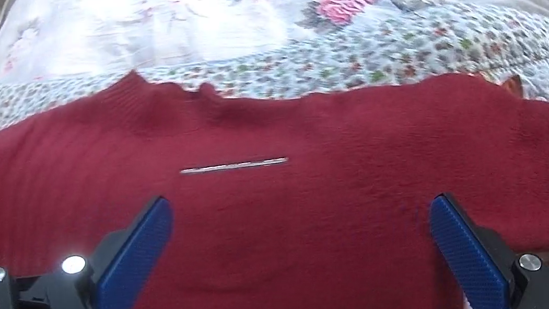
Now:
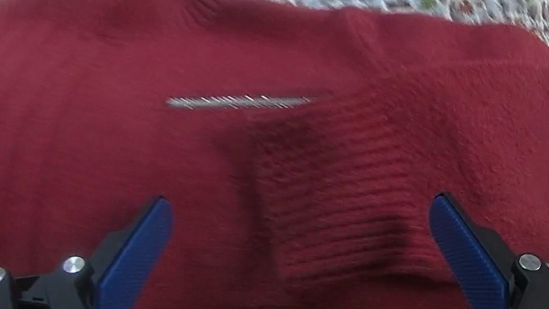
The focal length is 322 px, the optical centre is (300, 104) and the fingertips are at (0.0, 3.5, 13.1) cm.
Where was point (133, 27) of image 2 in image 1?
[160, 127]
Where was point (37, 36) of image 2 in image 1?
[90, 134]
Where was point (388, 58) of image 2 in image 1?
[338, 126]
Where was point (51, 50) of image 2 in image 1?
[101, 144]
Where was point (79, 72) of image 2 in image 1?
[122, 159]
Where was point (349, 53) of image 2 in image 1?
[310, 127]
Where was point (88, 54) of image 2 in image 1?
[128, 147]
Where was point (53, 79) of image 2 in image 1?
[105, 161]
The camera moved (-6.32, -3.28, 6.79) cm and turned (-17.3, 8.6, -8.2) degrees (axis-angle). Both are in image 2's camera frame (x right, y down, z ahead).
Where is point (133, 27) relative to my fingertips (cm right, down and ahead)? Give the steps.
Match in image 1: (160, 127)
Lens distortion: too large to triangulate
Depth by eye ≈ 21.4 cm
Right of the camera ≈ -12.6 cm
Down from the camera ≈ -5.7 cm
From the fingertips = (right, down, depth) - fingertips = (-12.6, -5.7, 21.4) - (0.0, 3.5, 13.1) = (-12.6, -9.2, 8.3) cm
If I closed now, would that point be between the fingertips? no
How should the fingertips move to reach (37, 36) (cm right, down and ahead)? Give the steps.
Match in image 1: (90, 134)
Lens distortion: too large to triangulate
Depth by eye ≈ 17.5 cm
Right of the camera ≈ -19.6 cm
Down from the camera ≈ -5.0 cm
From the fingertips = (right, down, depth) - fingertips = (-19.6, -5.0, 17.5) - (0.0, 3.5, 13.1) = (-19.6, -8.5, 4.4) cm
If I closed now, would that point be between the fingertips? no
